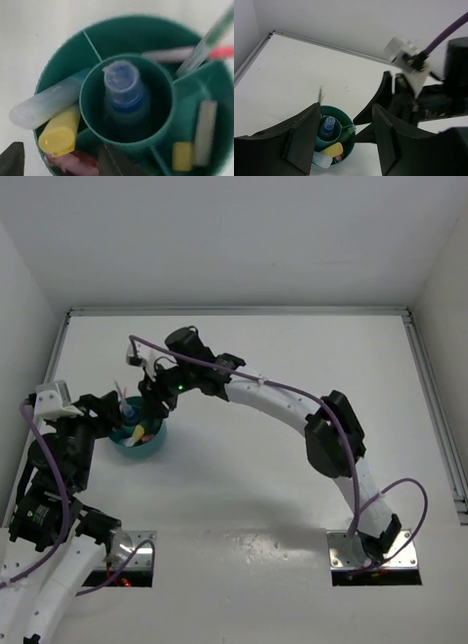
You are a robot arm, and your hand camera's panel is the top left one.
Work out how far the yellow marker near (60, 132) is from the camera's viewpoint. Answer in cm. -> It's roughly 20.8 centimetres from the lens.
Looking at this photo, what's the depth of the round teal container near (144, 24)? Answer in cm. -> Roughly 27.2 centimetres.
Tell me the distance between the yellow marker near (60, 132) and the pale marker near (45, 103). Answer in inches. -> It's about 1.3 inches.
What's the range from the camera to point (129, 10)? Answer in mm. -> 374 millimetres, roughly.
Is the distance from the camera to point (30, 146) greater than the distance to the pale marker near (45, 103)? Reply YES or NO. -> YES
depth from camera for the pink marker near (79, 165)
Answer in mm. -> About 229 millimetres from the camera.
